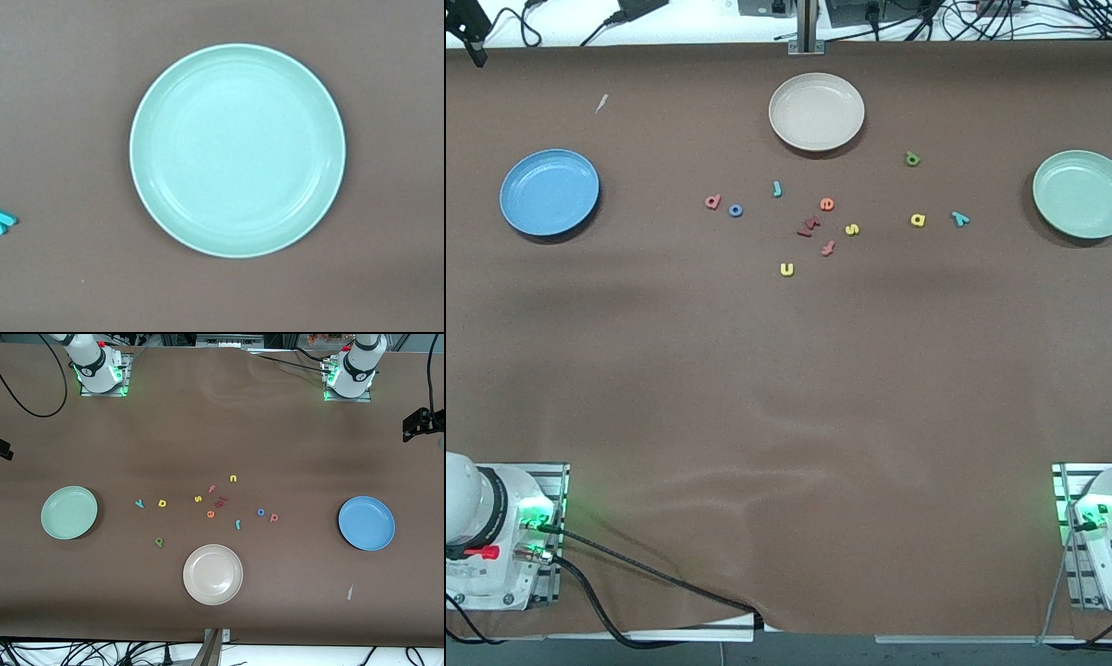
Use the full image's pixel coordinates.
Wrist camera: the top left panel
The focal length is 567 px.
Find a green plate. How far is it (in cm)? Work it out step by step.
Pixel: (237, 150)
Endpoints: (129, 151), (345, 151)
Span in pixels = 345 − 129 = 216 px
Physical span ≈ 19.9 cm
Distance = focal length × physical span ÷ span in pixels = 567 × 19.9 ÷ 216 = 52.2 cm
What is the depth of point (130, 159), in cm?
51.7
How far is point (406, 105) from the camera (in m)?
0.54
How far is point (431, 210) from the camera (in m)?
0.56
